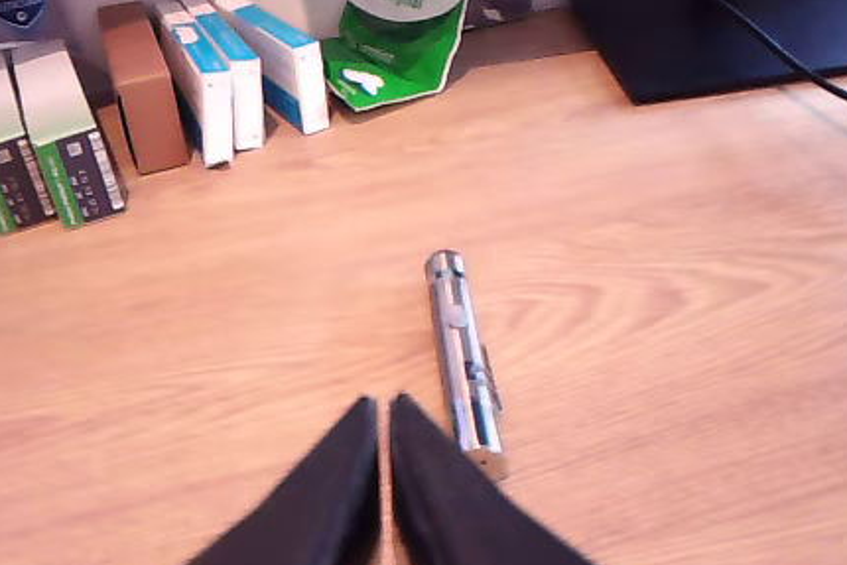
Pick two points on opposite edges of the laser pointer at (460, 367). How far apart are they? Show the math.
Actual size ≈ 1.7 cm
Edges: (442, 372), (489, 360)
Apparent size = √((489 − 442)² + (372 − 360)²) = 49 px
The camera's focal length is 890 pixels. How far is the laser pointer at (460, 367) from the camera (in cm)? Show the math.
Distance = focal length × actual size ÷ apparent size = 890 × 1.7 ÷ 49 = 30.9 cm
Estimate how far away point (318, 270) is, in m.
0.390
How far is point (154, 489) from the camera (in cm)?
29.4
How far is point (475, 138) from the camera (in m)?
0.474
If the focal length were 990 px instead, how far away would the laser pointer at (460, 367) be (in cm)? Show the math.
Distance = focal length × actual size ÷ apparent size = 990 × 1.7 ÷ 49 = 34.3 cm
